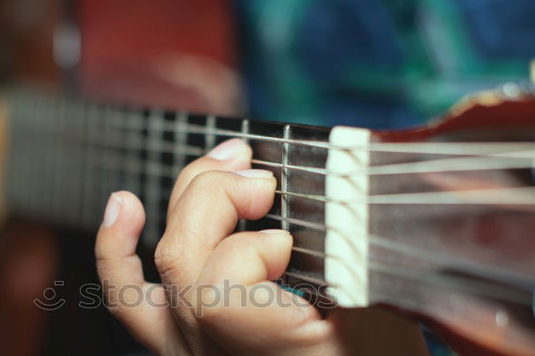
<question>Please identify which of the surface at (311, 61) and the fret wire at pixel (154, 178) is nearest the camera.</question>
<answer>the fret wire at pixel (154, 178)</answer>
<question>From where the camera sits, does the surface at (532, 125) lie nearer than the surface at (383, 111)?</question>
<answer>yes</answer>
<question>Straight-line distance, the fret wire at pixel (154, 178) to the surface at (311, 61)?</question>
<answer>0.187 m</answer>
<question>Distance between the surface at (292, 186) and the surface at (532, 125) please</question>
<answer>0.074 m</answer>
